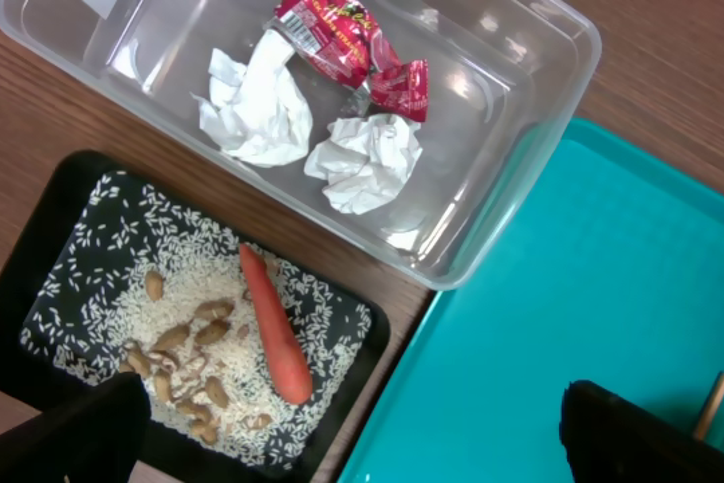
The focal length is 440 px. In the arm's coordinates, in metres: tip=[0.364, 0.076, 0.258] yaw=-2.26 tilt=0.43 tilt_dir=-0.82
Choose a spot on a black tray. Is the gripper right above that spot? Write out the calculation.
Black tray: at (16, 373)
Where the gripper would land: (337, 274)
Error right in the picture ≈ -0.255 m
Error up in the picture ≈ -0.079 m
Picture right, in the arm's axes = (cos(yaw), sin(yaw)) = (cos(-2.26), sin(-2.26)) = (-0.636, -0.772)
Picture up, in the arm's axes = (-sin(yaw), cos(yaw)) = (0.772, -0.636)
Move = error right * picture right + error up * picture up = -0.255 * (-0.636, -0.772) + (-0.079) * (0.772, -0.636) = (0.101, 0.247) m
New position = tip + move = (0.364, 0.076) + (0.101, 0.247) = (0.465, 0.323) m
Length of the move = sqrt(0.101^2 + 0.247^2) = 0.267 m
Lined up (within 0.02 m)? 0.267 >= 0.02, so no
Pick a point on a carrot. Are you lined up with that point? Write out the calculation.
Carrot: at (288, 362)
Where the gripper would land: (337, 274)
Error right in the picture ≈ -0.036 m
Error up in the picture ≈ -0.063 m
Picture right, in the arm's axes = (cos(yaw), sin(yaw)) = (cos(-2.26), sin(-2.26)) = (-0.636, -0.772)
Picture up, in the arm's axes = (-sin(yaw), cos(yaw)) = (0.772, -0.636)
Move = error right * picture right + error up * picture up = -0.036 * (-0.636, -0.772) + (-0.063) * (0.772, -0.636) = (-0.026, 0.068) m
New position = tip + move = (0.364, 0.076) + (-0.026, 0.068) = (0.338, 0.144) m
Length of the move = sqrt((-0.026)^2 + 0.068^2) = 0.073 m
Lined up (within 0.02 m)? 0.073 >= 0.02, so no
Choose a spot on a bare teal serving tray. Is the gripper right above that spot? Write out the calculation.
Bare teal serving tray: at (621, 295)
Where the gripper would land: (337, 274)
Error right in the picture ≈ 0.241 m
Error up in the picture ≈ -0.018 m
Picture right, in the arm's axes = (cos(yaw), sin(yaw)) = (cos(-2.26), sin(-2.26)) = (-0.636, -0.772)
Picture up, in the arm's axes = (-sin(yaw), cos(yaw)) = (0.772, -0.636)
Move = error right * picture right + error up * picture up = 0.241 * (-0.636, -0.772) + (-0.018) * (0.772, -0.636) = (-0.167, -0.175) m
New position = tip + move = (0.364, 0.076) + (-0.167, -0.175) = (0.197, -0.099) m
Length of the move = sqrt((-0.167)^2 + (-0.175)^2) = 0.242 m
Lined up (within 0.02 m)? 0.242 >= 0.02, so no
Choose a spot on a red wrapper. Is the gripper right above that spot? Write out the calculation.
Red wrapper: at (330, 27)
Where the gripper would land: (337, 274)
Error right in the picture ≈ -0.006 m
Error up in the picture ≈ 0.185 m
Picture right, in the arm's axes = (cos(yaw), sin(yaw)) = (cos(-2.26), sin(-2.26)) = (-0.636, -0.772)
Picture up, in the arm's axes = (-sin(yaw), cos(yaw)) = (0.772, -0.636)
Move = error right * picture right + error up * picture up = -0.006 * (-0.636, -0.772) + 0.185 * (0.772, -0.636) = (0.147, -0.113) m
New position = tip + move = (0.364, 0.076) + (0.147, -0.113) = (0.511, -0.037) m
Length of the move = sqrt(0.147^2 + (-0.113)^2) = 0.185 m
Lined up (within 0.02 m)? 0.185 >= 0.02, so no
